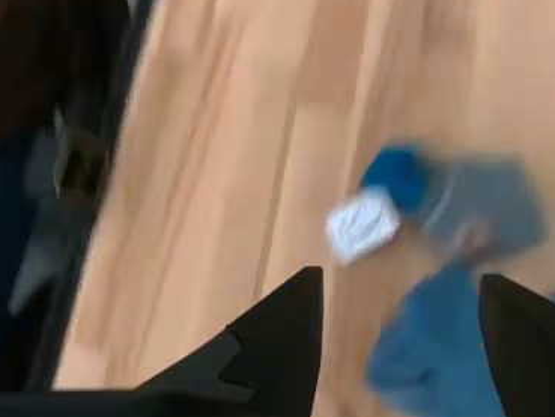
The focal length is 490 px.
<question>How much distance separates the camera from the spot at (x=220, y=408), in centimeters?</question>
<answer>4.6 centimeters.</answer>
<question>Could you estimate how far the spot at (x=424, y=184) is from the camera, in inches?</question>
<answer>12.7 inches.</answer>
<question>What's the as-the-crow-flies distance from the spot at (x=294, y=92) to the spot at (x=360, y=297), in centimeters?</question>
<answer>16.6 centimeters.</answer>
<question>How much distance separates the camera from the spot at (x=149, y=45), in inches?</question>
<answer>16.7 inches.</answer>
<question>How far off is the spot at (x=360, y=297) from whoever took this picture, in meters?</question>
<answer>0.323 meters.</answer>
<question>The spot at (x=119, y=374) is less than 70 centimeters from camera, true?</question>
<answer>Yes.</answer>
